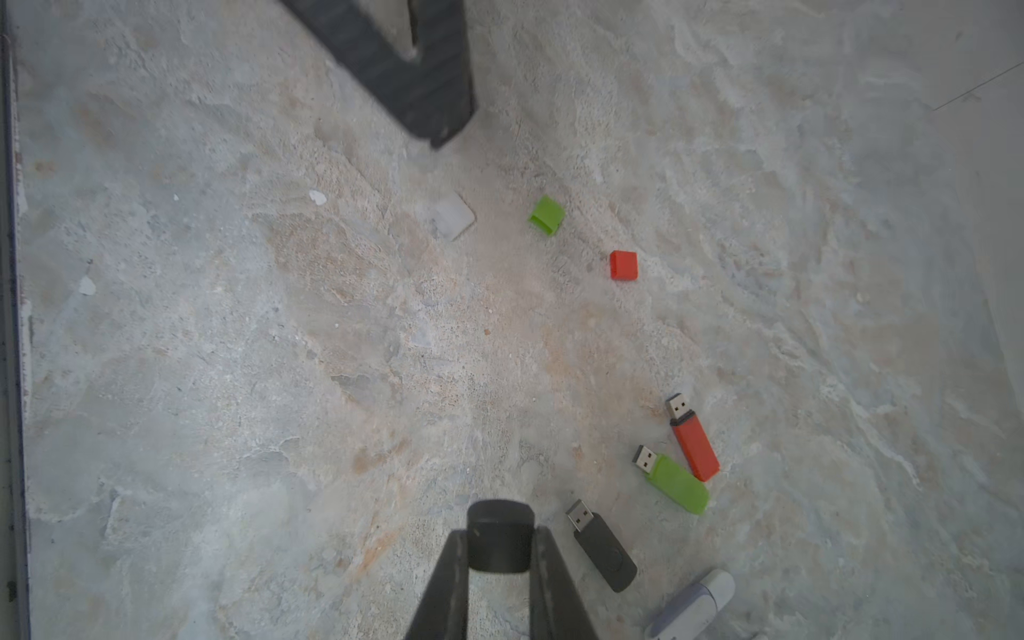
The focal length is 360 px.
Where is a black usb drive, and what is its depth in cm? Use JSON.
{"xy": [595, 536], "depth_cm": 20.9}
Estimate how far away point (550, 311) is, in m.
0.230
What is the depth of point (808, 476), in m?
0.262
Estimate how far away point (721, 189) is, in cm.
28.0
